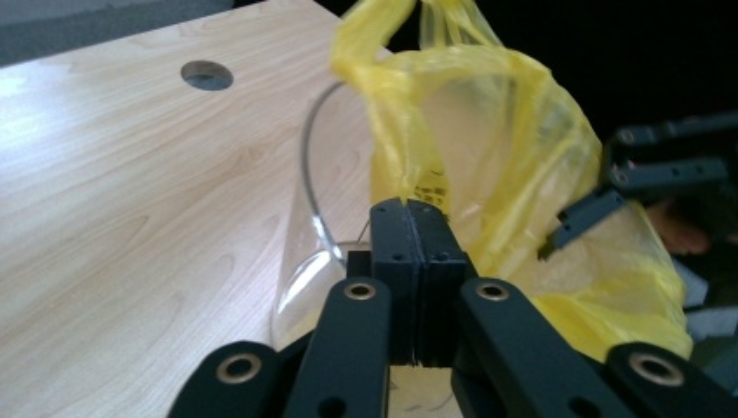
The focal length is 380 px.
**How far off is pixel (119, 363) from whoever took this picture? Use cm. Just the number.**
20.8

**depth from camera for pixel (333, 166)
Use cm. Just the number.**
35.7

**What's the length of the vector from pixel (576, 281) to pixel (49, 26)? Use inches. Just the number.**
68.4

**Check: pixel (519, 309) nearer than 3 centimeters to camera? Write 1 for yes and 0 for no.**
0

